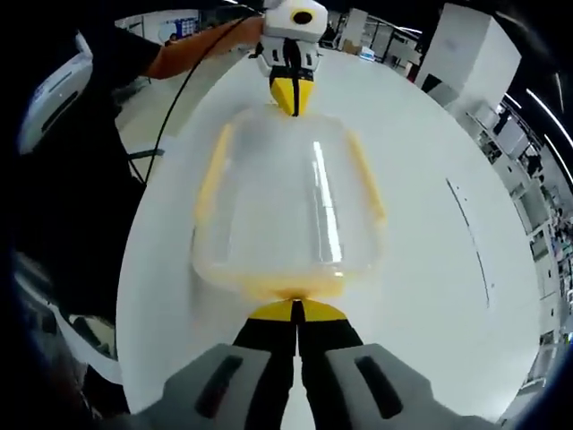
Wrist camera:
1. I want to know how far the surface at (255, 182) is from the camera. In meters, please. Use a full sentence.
The surface at (255, 182) lies at roughly 0.243 meters from the camera.
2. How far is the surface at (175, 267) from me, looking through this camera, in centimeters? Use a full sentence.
Seen from the camera, the surface at (175, 267) lies at a depth of 17.2 centimeters.
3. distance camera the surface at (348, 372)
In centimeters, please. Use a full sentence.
Looking through the camera, the surface at (348, 372) is about 4.5 centimeters away.
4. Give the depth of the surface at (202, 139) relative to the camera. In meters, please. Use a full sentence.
The surface at (202, 139) appears at a camera distance of 0.283 meters.
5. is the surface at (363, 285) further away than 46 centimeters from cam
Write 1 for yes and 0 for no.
0
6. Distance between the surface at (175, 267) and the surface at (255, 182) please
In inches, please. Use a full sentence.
distance from the surface at (175, 267) to the surface at (255, 182) is roughly 5.8 inches
